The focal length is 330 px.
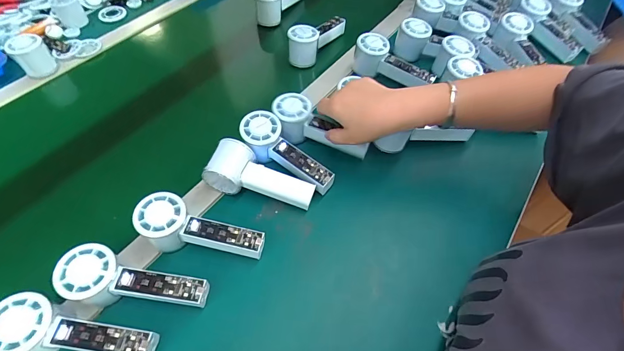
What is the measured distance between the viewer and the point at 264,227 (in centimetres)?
44.8

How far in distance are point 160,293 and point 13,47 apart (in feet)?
1.765

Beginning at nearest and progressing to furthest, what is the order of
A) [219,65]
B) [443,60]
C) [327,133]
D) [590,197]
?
1. [590,197]
2. [327,133]
3. [443,60]
4. [219,65]

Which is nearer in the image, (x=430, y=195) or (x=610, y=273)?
(x=610, y=273)

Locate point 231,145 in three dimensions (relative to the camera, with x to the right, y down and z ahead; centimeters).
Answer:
(-11.0, -4.0, 45.2)

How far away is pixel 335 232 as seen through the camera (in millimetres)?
467

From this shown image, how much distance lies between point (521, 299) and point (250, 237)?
277 millimetres

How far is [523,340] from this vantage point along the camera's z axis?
22.8cm

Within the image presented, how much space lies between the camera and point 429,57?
0.643 meters

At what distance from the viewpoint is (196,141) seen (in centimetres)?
81.8

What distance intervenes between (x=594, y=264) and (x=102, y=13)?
92.4 cm

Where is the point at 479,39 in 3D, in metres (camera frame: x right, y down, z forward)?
(0.321, -0.259, 0.636)

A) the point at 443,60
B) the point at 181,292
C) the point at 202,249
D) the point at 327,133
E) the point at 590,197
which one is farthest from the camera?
the point at 443,60

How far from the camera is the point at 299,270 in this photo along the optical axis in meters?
0.431

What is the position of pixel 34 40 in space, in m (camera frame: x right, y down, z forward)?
(-0.485, -0.235, 0.582)

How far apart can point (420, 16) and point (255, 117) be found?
408 mm

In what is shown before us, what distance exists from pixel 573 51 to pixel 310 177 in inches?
23.23

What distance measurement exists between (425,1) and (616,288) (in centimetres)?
62.9

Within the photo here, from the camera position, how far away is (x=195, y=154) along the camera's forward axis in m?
0.820

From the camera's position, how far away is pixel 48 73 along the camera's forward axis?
0.623 m

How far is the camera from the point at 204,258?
16.38 inches

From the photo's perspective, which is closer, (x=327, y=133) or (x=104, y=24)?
(x=327, y=133)

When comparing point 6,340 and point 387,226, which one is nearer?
point 6,340
